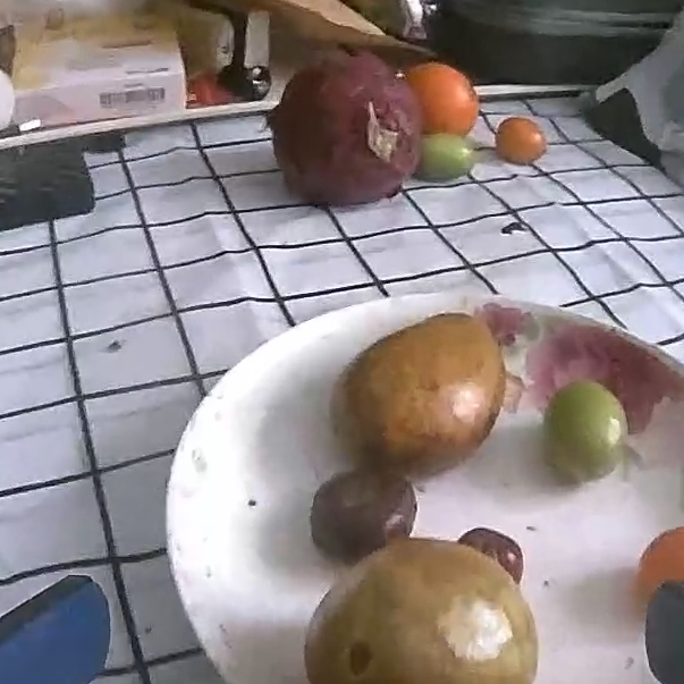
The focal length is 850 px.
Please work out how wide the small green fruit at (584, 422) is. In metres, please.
A gripper closing on the small green fruit at (584, 422) needs an opening of about 0.029 m.
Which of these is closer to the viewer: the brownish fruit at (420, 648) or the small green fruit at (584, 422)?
Out of the brownish fruit at (420, 648) and the small green fruit at (584, 422), closest to the camera is the brownish fruit.
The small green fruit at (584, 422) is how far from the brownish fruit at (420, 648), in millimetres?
distance from the brownish fruit at (420, 648) to the small green fruit at (584, 422) is roughly 128 mm
